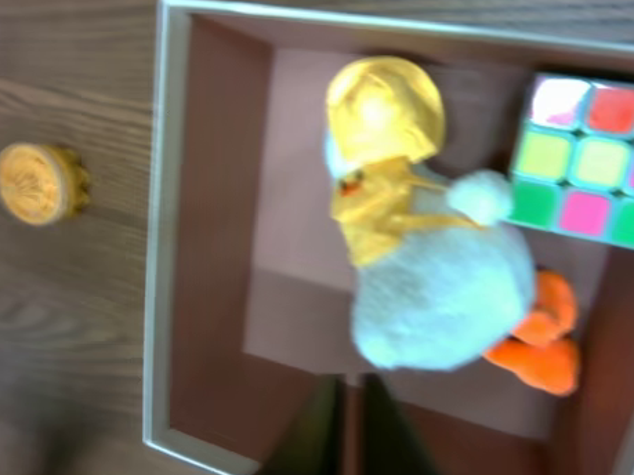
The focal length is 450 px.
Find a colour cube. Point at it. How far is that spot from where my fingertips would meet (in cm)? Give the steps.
Where the fingertips would meet: at (341, 399), depth ≈ 9.5 cm
Colour cube: at (612, 133), depth ≈ 15.6 cm
Ahead = object depth − fingertip depth = 15.6 − 9.5 = 6.1 cm
Right of the fingertips ≈ 9.5 cm
Down from the fingertips ≈ -7.0 cm
Distance = √(ahead² + right² + down²) = √(6.1² + 9.5² + (-7.0)²) = 13.3 cm
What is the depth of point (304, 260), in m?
0.262
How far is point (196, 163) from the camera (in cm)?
19.0
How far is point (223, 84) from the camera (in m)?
0.198
